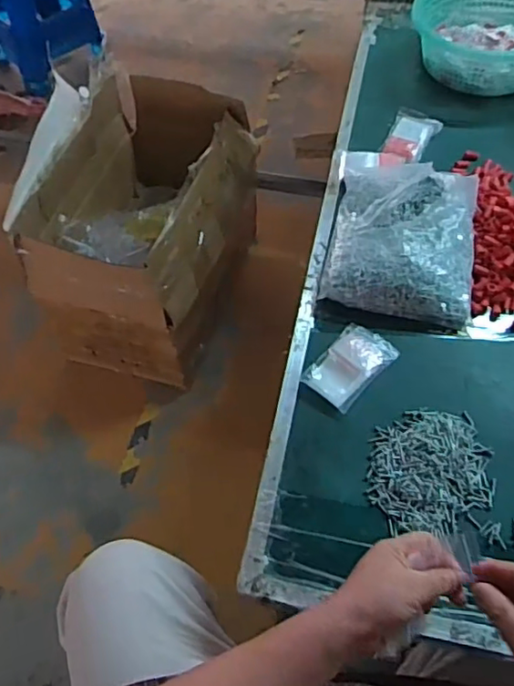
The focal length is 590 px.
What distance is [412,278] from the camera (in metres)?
0.782

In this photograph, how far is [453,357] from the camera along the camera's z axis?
776 millimetres

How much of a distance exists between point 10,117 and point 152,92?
2.187ft

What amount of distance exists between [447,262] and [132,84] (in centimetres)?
114.9

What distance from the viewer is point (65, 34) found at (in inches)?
91.35

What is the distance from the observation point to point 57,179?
1.451m

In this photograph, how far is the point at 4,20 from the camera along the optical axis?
2217 millimetres

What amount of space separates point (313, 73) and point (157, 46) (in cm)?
64.3

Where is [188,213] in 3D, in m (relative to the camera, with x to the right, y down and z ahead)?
(-0.155, -0.291, 1.333)

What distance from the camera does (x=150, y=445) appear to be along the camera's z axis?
152.1 cm

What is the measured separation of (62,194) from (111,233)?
0.150 metres

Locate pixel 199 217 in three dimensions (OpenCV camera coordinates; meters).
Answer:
(-0.135, -0.294, 1.384)

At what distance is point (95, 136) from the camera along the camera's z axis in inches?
62.34

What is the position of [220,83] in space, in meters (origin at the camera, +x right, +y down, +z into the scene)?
(-0.144, -1.010, 2.308)

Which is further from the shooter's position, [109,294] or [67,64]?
[67,64]

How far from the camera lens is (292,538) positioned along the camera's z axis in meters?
0.648

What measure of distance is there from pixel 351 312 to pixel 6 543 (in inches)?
41.45

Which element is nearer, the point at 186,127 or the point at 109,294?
the point at 109,294

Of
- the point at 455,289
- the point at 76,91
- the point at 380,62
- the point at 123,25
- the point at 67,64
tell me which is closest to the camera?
the point at 455,289

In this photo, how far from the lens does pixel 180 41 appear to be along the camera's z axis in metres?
2.426

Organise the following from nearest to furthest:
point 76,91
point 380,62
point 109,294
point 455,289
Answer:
point 455,289, point 380,62, point 109,294, point 76,91

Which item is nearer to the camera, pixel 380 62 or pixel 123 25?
pixel 380 62

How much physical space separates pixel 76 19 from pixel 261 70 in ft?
2.468
